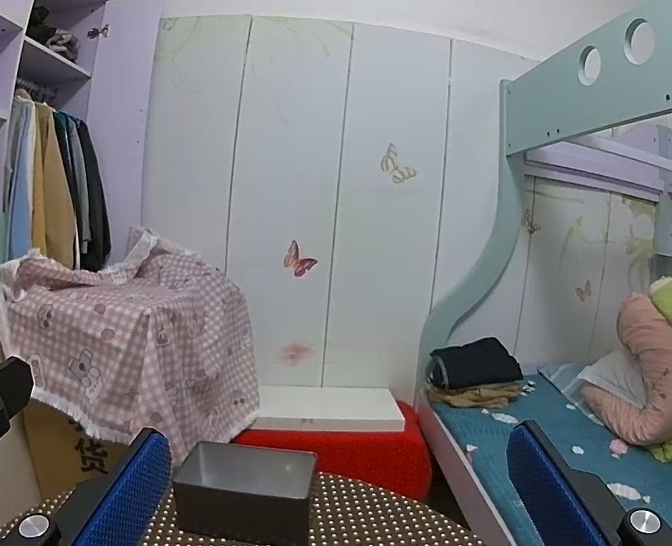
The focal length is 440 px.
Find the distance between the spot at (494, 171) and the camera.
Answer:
roughly 5.4 ft
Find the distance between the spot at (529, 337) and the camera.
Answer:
roughly 5.7 ft
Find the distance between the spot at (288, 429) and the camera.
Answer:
roughly 4.5 ft
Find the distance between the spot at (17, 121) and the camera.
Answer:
roughly 3.2 ft
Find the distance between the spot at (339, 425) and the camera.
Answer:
roughly 4.6 ft
